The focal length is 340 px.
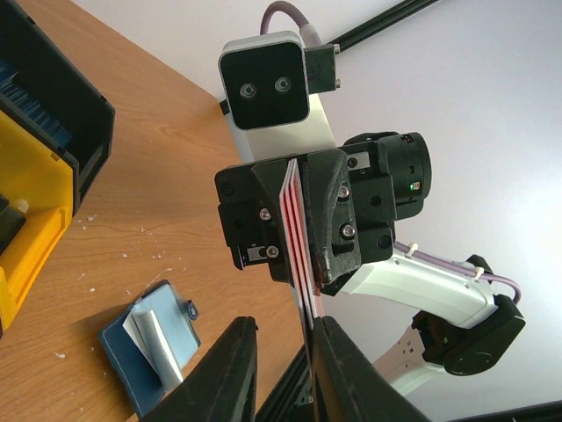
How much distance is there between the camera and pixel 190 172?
2.182 feet

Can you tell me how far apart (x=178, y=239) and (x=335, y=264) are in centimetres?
42.9

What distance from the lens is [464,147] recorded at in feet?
2.71

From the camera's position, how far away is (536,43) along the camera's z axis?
2.555 feet

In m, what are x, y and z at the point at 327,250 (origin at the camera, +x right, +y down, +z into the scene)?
(0.018, 0.014, 0.124)

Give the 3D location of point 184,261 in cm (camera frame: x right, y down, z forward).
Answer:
(-14.5, 7.7, 53.2)

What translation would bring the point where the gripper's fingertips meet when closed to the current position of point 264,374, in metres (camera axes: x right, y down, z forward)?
(-0.026, 0.258, 0.523)

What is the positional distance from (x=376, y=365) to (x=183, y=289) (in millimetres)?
315

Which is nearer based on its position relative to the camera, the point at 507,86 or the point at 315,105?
the point at 315,105

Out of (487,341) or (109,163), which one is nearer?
(487,341)

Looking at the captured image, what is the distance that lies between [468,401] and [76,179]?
0.95m

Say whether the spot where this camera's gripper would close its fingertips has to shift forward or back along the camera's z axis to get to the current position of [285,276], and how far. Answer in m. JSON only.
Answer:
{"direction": "forward", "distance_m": 0.075}

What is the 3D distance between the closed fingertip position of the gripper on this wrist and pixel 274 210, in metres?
0.07

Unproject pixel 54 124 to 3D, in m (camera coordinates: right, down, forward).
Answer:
(-0.245, -0.096, 0.373)

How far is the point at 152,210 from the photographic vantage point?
1.668 feet

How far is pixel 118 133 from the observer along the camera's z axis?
50.8 centimetres

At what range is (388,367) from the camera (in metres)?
0.50

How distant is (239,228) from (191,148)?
0.55 meters

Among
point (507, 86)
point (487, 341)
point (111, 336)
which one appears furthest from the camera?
point (507, 86)

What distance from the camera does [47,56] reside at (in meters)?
0.34

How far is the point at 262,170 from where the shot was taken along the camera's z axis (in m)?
0.18

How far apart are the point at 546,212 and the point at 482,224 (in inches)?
5.09

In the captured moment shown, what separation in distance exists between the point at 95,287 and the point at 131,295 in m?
0.05

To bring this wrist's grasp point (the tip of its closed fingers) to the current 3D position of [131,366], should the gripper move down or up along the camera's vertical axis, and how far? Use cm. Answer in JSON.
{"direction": "down", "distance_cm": 12.0}

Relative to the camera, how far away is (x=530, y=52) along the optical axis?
78.2cm

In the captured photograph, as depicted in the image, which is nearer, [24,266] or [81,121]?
[24,266]

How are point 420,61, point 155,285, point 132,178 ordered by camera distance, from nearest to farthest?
point 155,285 → point 132,178 → point 420,61
